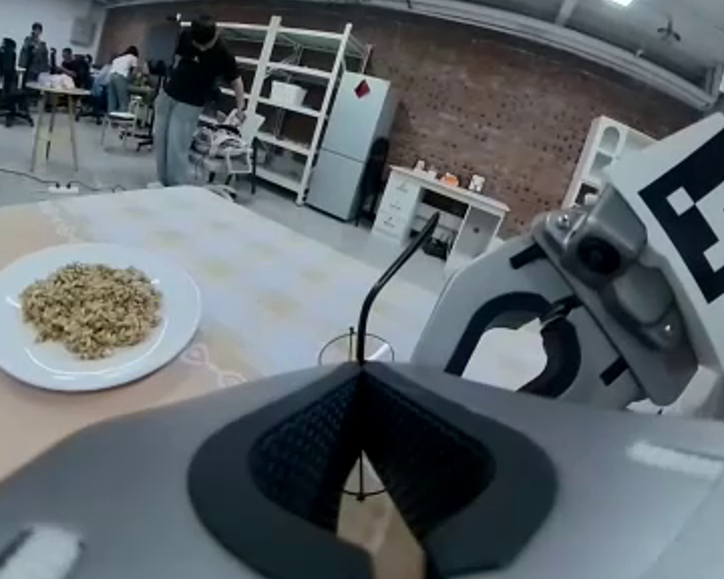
> From the camera, how far is point (320, 191)? (Unit: centimetres) A rough figure will do.
310 cm
> From the camera, how far is point (423, 173)? (Unit: centimetres) A rough figure will do.
300 cm
> From the camera, how far is point (558, 89)? (Unit: centimetres) A rough figure will do.
242 cm
> From the camera, how far is point (584, 9)? (Unit: centimetres) A rough figure will do.
170 cm
> From the camera, how far is point (602, 93)? (Unit: centimetres) A rough figure will do.
228 cm
